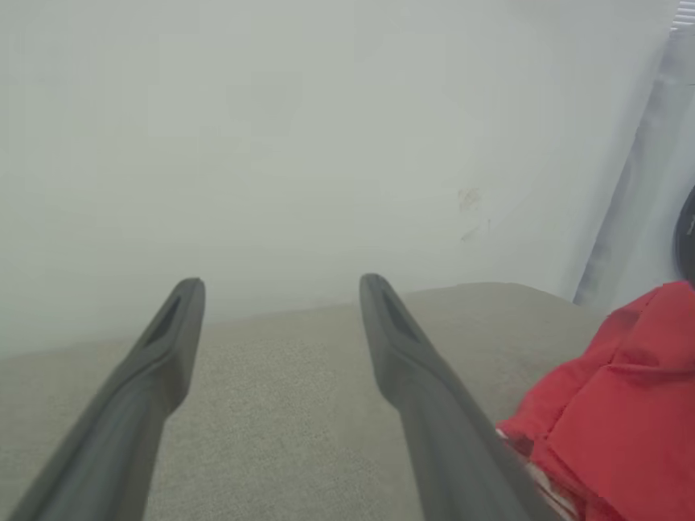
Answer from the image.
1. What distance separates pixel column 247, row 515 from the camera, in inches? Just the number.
8.9
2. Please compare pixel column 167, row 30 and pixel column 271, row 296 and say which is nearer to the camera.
pixel column 167, row 30
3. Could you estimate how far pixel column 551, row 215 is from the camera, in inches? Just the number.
39.5
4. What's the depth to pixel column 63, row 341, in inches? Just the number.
19.8
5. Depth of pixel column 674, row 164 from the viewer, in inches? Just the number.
38.9
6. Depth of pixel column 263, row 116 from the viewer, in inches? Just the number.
21.8
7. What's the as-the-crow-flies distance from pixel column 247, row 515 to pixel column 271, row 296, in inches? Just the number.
17.7
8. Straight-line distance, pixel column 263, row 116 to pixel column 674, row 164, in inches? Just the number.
39.0
